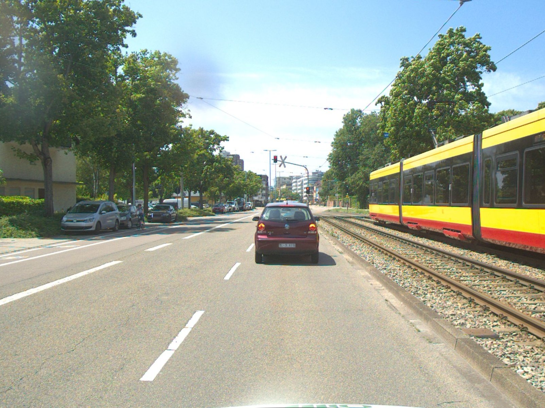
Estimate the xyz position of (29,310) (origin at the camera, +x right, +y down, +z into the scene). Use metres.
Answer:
(-3.40, 1.43, 7.89)

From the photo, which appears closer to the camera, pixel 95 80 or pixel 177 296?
pixel 177 296

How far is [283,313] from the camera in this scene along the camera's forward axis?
7489 mm

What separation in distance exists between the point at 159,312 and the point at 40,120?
24.7m

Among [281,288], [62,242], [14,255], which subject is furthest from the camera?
[62,242]

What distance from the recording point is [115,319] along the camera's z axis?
23.9 feet

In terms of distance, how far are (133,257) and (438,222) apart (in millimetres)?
11126

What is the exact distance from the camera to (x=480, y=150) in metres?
15.7

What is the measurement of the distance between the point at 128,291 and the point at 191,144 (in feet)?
143

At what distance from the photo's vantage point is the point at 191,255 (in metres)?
15.6

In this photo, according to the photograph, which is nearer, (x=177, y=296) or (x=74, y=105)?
(x=177, y=296)

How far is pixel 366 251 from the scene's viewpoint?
16784 mm

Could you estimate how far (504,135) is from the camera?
13.7m

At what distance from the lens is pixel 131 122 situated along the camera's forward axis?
42.1 meters

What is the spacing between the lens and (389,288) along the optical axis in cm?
968

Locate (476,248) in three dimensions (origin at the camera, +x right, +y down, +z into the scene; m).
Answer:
(6.47, 1.35, 17.21)

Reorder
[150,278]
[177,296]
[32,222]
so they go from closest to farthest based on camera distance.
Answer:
1. [177,296]
2. [150,278]
3. [32,222]

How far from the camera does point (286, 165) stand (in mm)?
60489

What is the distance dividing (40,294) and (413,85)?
4623cm

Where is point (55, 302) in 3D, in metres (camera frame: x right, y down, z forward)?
(-3.30, 1.44, 8.56)

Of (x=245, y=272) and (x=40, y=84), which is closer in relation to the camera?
(x=245, y=272)

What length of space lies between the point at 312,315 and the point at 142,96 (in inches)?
1393

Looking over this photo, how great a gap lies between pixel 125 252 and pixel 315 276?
7.80 m
